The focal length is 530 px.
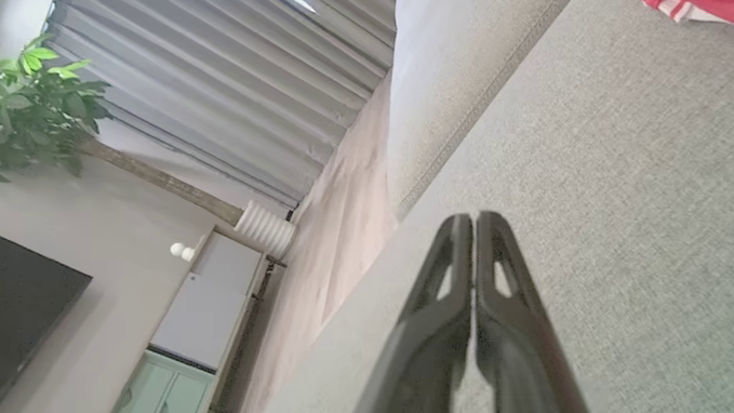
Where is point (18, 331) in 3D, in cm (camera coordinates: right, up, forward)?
(-145.4, -52.7, 254.2)

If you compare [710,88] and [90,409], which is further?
[90,409]

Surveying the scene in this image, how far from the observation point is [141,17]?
147.38 inches

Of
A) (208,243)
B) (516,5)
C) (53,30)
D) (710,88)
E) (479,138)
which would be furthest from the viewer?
(53,30)

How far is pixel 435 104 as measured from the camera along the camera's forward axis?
2.217 ft

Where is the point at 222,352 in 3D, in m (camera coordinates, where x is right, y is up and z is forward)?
(-0.652, -0.674, 2.643)

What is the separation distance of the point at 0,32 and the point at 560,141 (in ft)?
14.584

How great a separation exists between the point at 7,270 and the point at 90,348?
51.0 centimetres

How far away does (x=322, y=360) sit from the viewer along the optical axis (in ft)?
1.574

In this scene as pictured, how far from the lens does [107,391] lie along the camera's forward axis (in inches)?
103.35

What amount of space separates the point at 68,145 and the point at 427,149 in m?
3.345

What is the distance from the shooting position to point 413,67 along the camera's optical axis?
88.7 cm

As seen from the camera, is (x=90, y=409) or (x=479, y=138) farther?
(x=90, y=409)

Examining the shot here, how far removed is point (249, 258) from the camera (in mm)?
3235

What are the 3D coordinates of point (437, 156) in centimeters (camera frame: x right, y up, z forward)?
(8.5, 6.1, 64.1)

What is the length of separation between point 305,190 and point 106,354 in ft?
6.161

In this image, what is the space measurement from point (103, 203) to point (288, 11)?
1.635m

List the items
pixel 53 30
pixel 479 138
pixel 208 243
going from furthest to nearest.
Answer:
pixel 53 30 → pixel 208 243 → pixel 479 138

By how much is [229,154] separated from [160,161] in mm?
460

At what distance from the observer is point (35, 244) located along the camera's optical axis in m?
3.019

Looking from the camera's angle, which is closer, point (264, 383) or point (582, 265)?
point (582, 265)

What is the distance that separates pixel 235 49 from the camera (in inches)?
149.12

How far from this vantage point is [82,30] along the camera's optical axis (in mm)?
3818
